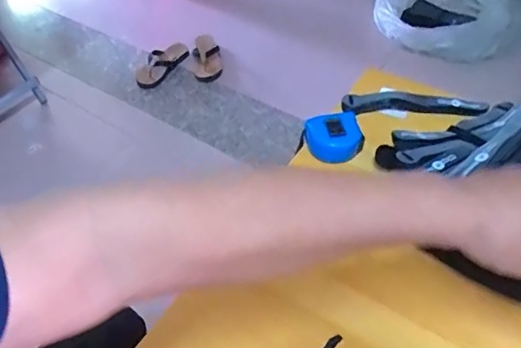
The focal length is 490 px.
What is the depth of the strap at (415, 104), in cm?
70.6
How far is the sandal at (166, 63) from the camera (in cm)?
164.3
